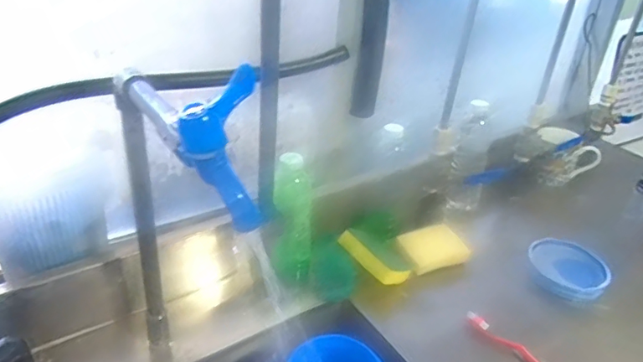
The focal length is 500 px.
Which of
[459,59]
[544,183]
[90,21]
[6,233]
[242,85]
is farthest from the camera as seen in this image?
[544,183]

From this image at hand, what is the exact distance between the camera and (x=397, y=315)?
72.9cm

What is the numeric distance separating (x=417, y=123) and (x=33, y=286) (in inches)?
26.26

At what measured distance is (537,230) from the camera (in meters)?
1.031

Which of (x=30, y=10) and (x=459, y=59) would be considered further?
(x=459, y=59)

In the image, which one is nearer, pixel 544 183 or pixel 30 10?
pixel 30 10

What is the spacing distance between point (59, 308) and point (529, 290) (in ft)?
2.139

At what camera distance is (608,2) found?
1113 mm

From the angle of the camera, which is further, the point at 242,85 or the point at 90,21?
the point at 90,21

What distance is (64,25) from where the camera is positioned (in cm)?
63.2

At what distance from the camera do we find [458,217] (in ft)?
3.120

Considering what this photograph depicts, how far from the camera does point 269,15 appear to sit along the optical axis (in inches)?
20.21

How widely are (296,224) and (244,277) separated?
11.6cm

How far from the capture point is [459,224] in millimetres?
949

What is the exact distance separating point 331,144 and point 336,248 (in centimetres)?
24.2

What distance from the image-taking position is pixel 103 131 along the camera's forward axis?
0.592 metres

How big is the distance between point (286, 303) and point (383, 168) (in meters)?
0.264

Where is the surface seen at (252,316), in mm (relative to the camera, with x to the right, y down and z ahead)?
(-98, 192, 713)

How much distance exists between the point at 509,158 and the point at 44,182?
0.809 meters

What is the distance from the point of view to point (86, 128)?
23.01 inches

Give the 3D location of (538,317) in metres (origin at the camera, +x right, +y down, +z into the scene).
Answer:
(0.320, 0.200, 0.741)

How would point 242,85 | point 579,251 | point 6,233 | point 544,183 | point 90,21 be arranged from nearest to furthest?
1. point 242,85
2. point 6,233
3. point 90,21
4. point 579,251
5. point 544,183

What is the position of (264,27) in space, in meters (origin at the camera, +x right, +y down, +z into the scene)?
(-0.059, -0.160, 0.524)
